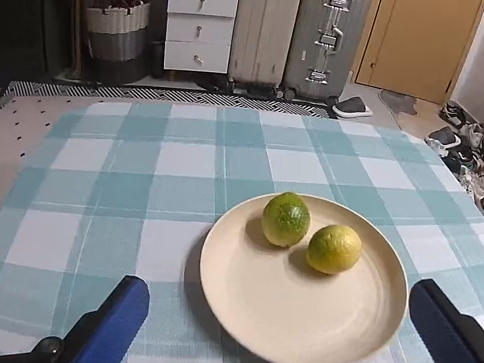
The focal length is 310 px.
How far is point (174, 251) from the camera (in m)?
0.29
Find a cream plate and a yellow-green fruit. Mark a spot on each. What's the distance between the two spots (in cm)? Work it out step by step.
Cream plate: pixel (302, 318), depth ≈ 26.2 cm
Yellow-green fruit: pixel (333, 250), depth ≈ 27.7 cm
Offset across the image ≈ 6.7 cm
Depth offset = 27.7 − 26.2 = 1.5 cm
Distance = √(offset across the image² + depth offset²) = √(6.7² + 1.5²) = 6.9 cm
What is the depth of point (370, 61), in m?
2.08
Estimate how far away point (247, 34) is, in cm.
143.1
